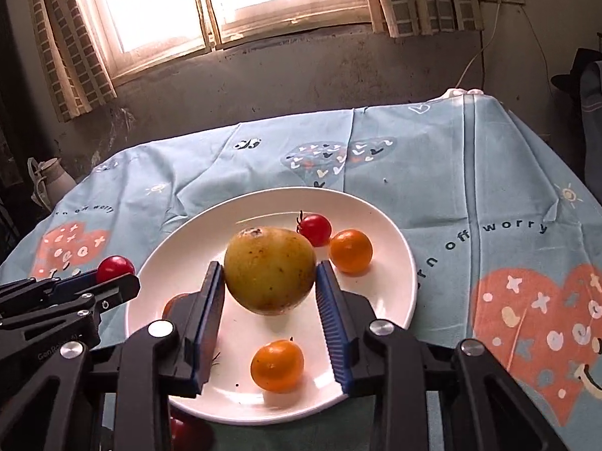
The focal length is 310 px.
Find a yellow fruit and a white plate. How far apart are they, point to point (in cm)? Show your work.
Yellow fruit: at (269, 264), depth ≈ 11.4 cm
White plate: at (230, 398), depth ≈ 18.7 cm
Offset across the image ≈ 12.6 cm
Depth offset = 18.7 - 11.4 = 7.3 cm
Total distance = √(offset across the image² + depth offset²) = √(12.6² + 7.3²) = 14.6 cm
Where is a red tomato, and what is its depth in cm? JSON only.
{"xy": [113, 266], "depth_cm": 20.1}
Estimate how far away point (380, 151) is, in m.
0.400
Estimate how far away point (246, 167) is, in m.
0.461
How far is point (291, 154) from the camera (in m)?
0.467
